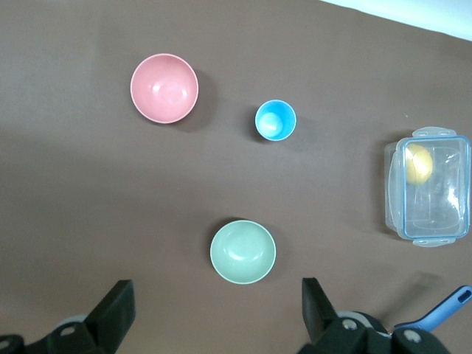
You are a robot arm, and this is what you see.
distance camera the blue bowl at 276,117 60.4 centimetres.
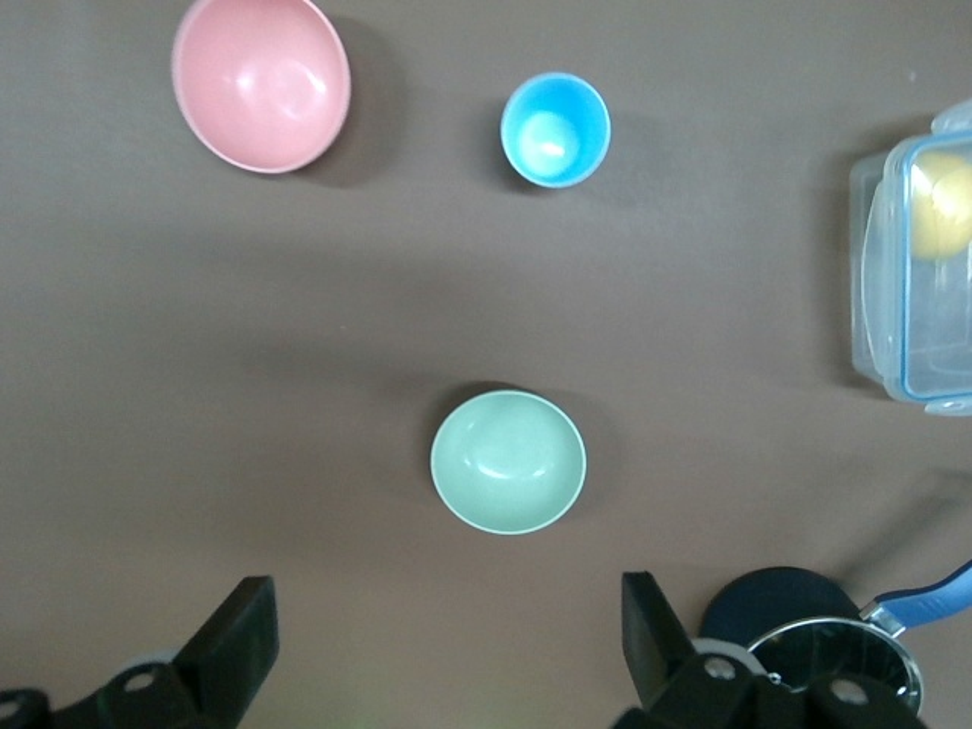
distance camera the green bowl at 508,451 55.6 centimetres.
